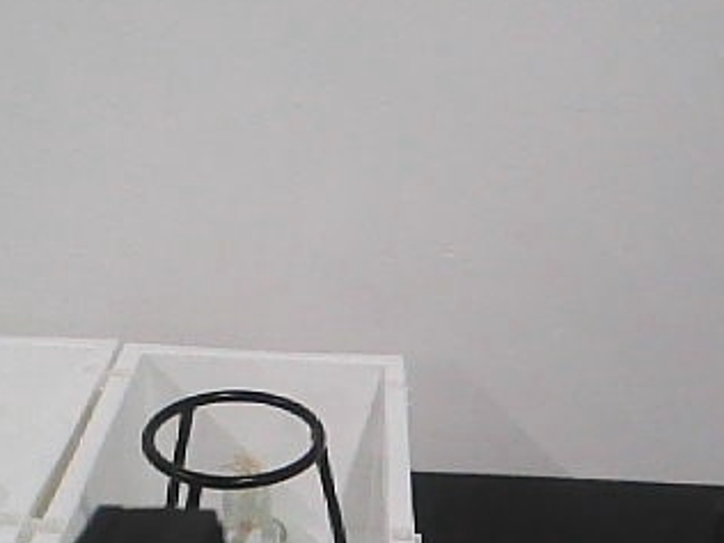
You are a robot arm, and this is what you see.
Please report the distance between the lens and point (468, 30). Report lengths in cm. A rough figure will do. 64
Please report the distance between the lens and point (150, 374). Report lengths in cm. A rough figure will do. 64
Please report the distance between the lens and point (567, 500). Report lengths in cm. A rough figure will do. 72
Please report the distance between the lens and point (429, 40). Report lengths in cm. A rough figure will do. 65
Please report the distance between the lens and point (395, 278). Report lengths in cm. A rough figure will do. 70
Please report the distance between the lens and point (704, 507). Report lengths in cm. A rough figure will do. 72
